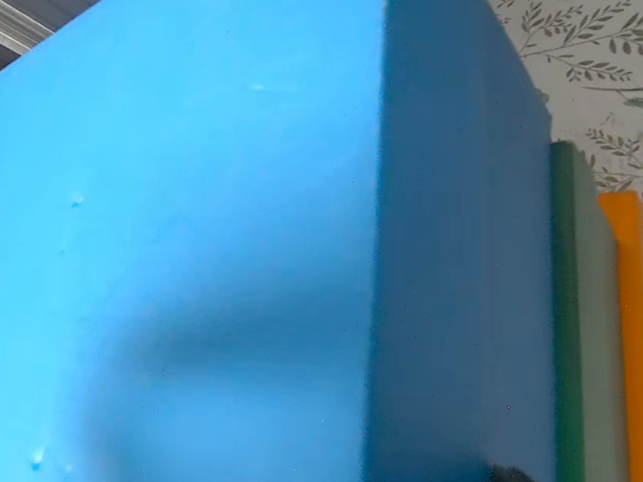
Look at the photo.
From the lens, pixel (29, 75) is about 0.183 m away.
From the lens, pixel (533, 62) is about 0.466 m away.
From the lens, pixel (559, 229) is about 0.196 m away.
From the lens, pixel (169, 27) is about 0.125 m away.
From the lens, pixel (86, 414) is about 0.110 m away.
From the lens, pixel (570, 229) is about 0.195 m away.
